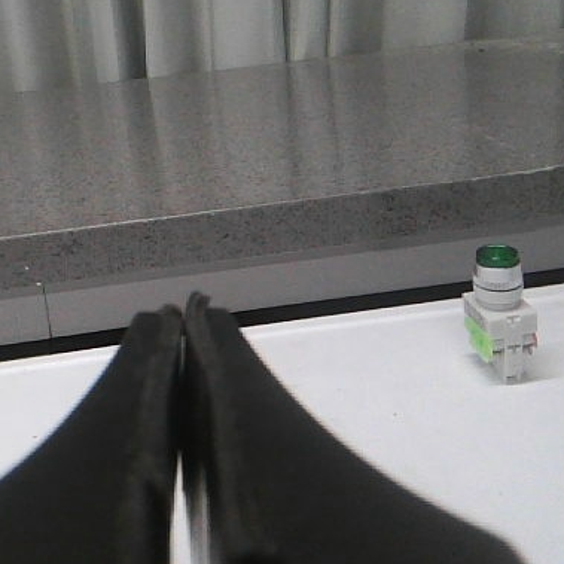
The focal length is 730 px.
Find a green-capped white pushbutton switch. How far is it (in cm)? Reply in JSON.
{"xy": [497, 332], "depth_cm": 43.8}
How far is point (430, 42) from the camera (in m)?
1.164
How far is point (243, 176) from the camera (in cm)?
59.1
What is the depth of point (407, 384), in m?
0.460
